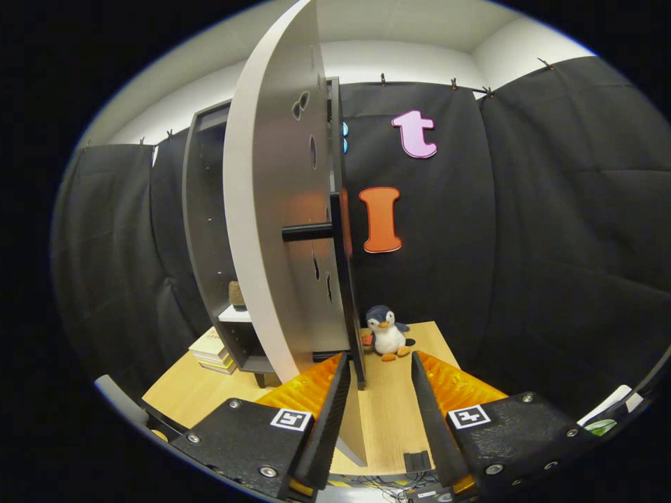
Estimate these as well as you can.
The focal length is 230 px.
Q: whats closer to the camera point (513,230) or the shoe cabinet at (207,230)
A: shoe cabinet at (207,230)
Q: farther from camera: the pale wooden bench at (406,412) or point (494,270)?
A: point (494,270)
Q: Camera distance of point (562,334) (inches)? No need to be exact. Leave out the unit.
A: 18
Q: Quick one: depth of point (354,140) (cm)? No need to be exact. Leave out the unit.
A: 80
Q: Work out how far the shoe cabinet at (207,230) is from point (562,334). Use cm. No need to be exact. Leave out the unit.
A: 119
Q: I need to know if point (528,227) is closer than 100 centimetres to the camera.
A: yes
